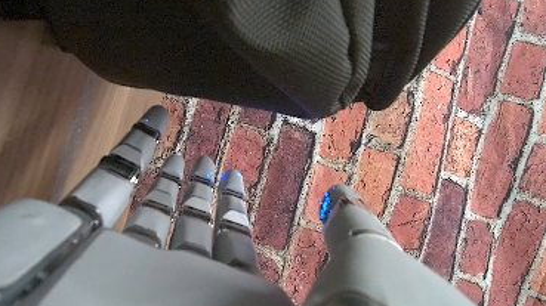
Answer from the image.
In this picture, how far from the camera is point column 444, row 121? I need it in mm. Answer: About 591 millimeters.
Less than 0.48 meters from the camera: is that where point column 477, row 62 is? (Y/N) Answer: N.
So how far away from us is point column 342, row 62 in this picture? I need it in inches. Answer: About 4.6 inches.
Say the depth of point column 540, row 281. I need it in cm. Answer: About 61.7 centimeters.
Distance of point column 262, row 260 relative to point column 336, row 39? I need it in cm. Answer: About 45.3 centimeters.
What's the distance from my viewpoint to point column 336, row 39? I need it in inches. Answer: About 4.3 inches.
